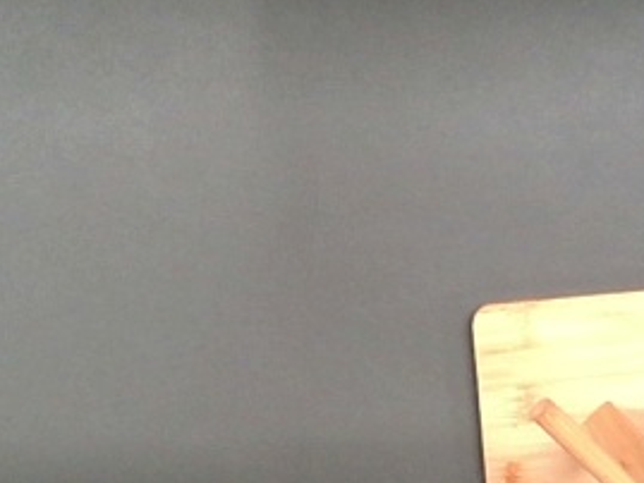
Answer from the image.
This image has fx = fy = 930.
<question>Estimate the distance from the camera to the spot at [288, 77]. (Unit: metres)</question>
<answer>0.570 m</answer>
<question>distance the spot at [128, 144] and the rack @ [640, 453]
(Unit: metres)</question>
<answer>0.349 m</answer>
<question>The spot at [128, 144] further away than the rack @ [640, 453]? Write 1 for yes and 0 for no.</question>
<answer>1</answer>
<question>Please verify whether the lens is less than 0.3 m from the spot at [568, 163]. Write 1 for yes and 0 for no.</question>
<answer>0</answer>
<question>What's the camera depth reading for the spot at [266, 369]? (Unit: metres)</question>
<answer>0.577 m</answer>
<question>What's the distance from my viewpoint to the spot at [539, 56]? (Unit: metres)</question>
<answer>0.551 m</answer>
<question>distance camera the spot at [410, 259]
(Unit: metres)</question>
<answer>0.564 m</answer>
